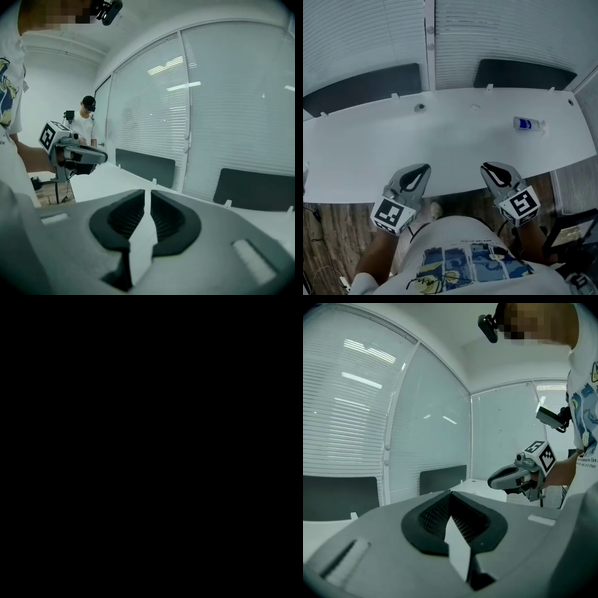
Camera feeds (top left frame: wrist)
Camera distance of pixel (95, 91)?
69.6 inches.

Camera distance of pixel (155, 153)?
28.6 inches.

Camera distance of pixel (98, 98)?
62.4 inches.

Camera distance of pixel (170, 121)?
24.9 inches.

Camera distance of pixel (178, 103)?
22.8 inches.

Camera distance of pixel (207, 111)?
18.7 inches.

